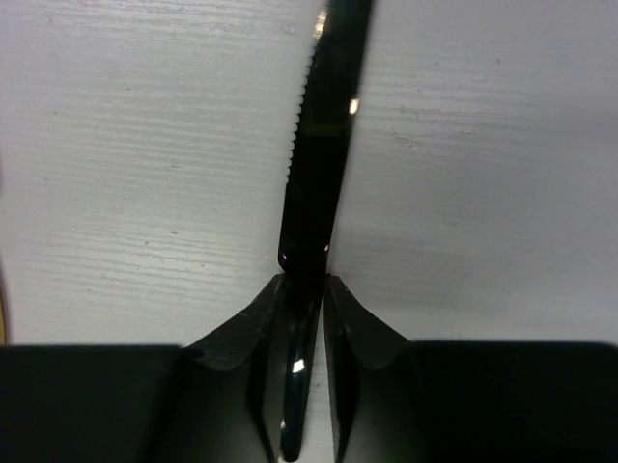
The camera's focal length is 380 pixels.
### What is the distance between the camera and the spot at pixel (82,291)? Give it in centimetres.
~15.4cm

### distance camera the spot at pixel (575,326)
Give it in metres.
~0.155m

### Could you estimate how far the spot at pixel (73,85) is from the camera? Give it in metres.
~0.126m

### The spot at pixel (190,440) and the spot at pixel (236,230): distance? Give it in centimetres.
~10.6cm

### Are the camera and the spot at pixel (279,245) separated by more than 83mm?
Yes

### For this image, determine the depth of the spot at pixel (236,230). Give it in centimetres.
~14.3cm

